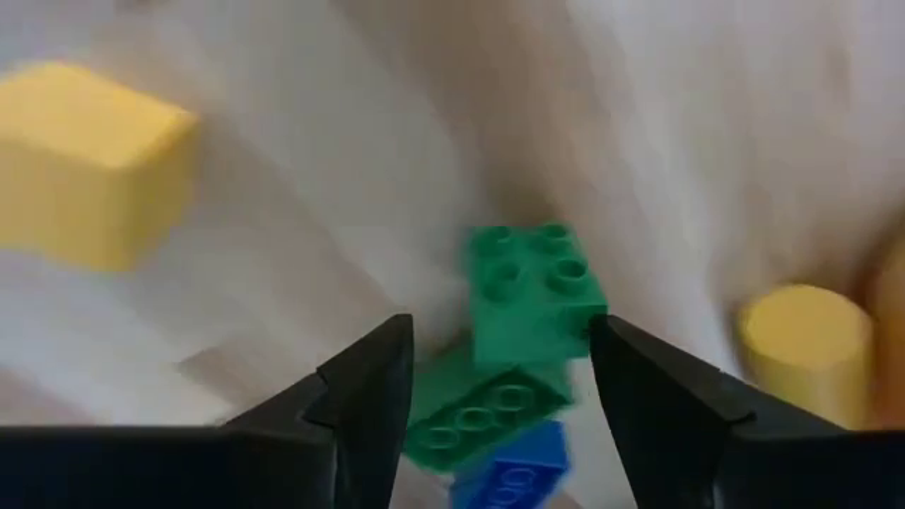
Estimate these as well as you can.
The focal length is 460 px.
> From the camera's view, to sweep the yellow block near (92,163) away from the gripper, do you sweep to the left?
yes
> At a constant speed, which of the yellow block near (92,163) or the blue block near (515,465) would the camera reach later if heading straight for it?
the blue block
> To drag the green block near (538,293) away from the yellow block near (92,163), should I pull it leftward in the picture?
no
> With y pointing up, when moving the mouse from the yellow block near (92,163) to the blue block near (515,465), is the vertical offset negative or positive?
negative
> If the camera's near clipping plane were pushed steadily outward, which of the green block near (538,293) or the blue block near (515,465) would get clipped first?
the green block
